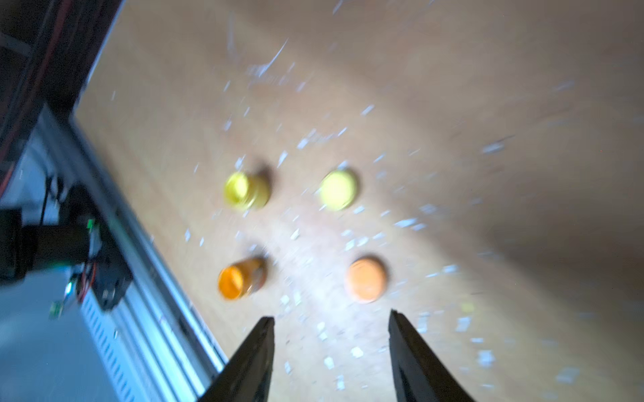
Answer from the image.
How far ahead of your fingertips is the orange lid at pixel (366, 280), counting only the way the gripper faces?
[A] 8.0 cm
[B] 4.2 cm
A

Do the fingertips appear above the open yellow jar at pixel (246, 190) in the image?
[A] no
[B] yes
A

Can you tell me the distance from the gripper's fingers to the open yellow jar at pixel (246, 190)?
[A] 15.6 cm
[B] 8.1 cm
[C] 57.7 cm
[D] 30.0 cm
A

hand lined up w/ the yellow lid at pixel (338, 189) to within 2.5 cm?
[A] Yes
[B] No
A

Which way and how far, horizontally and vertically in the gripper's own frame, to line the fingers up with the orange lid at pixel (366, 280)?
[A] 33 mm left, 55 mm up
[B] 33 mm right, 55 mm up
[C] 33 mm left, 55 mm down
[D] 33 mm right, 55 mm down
D

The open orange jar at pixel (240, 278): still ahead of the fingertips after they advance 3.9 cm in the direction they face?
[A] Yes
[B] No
A

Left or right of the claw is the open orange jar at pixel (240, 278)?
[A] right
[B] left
B

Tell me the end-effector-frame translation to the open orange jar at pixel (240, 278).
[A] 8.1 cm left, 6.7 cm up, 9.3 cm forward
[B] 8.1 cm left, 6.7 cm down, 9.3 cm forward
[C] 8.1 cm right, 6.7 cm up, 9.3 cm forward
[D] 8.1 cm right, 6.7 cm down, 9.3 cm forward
B

